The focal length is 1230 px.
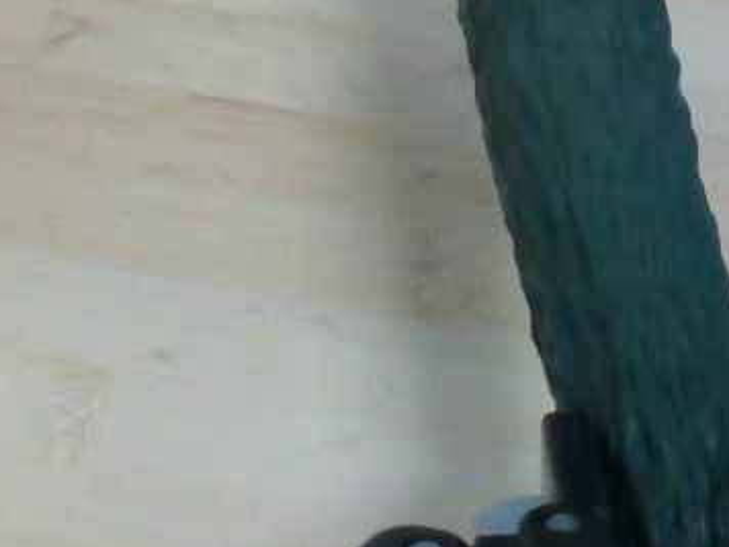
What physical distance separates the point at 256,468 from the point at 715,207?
12.7 centimetres

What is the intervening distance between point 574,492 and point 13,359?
0.558 ft

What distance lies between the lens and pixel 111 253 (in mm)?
303

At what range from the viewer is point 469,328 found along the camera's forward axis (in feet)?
0.96

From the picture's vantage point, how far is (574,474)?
0.558ft

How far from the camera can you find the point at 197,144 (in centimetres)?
31.3

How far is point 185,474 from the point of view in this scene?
0.28m

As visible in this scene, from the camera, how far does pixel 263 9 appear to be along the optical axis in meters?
0.33

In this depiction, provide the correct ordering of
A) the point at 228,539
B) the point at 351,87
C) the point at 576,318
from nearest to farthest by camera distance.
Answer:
1. the point at 576,318
2. the point at 228,539
3. the point at 351,87

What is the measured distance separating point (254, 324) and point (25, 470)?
0.197ft

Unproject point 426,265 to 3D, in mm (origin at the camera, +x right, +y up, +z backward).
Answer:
(15, 2, -298)

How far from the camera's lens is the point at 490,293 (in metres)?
0.29

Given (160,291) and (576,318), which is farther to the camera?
(160,291)

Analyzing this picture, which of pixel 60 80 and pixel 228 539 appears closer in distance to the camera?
pixel 228 539

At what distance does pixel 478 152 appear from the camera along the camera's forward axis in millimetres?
309

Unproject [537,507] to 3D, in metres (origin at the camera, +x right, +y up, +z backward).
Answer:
(0.022, -0.029, -0.153)

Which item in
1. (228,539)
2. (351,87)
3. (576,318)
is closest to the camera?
(576,318)

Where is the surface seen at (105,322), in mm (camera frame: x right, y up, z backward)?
(-60, -12, -297)

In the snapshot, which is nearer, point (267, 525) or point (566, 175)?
point (566, 175)

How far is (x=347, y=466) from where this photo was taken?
28.2cm

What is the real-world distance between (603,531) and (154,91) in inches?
8.14

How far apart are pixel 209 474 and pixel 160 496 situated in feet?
0.04
